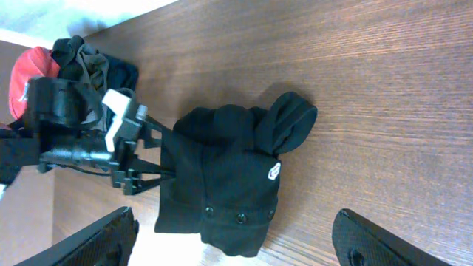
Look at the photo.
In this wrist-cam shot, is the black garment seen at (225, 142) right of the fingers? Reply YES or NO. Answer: NO
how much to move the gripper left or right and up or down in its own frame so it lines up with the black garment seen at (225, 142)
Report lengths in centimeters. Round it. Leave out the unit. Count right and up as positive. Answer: [-1, -7]
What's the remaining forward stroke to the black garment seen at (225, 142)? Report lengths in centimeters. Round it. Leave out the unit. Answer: 21
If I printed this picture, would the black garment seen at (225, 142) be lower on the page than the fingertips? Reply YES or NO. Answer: NO
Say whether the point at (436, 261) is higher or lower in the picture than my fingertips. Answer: lower
